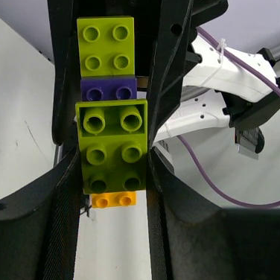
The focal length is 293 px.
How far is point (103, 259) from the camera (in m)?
0.597
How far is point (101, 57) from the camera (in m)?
0.130
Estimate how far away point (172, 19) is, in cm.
18.2
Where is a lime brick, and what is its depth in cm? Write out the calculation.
Location: (112, 150)
Endpoints: (79, 148), (146, 144)
Apparent size = √((146 - 79)² + (148 - 144)²) = 67 px
Physical size ≈ 3.0 cm
Depth = focal length × physical size / apparent size = 293 × 3.0 / 67 = 13.1 cm
